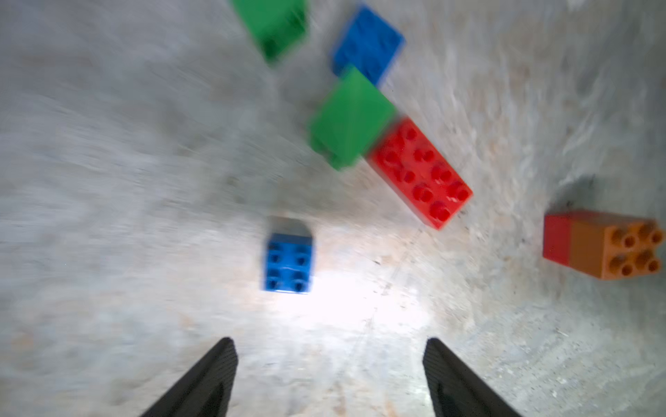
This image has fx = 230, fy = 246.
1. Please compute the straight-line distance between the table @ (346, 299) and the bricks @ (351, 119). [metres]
roughly 0.118 metres
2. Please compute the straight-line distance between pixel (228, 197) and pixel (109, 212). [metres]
roughly 0.079 metres
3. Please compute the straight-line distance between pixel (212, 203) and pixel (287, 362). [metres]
roughly 0.125 metres
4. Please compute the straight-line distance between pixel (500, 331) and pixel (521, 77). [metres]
roughly 0.176 metres
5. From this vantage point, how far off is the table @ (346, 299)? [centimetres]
roughly 17.4 centimetres
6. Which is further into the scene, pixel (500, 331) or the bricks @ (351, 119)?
pixel (500, 331)
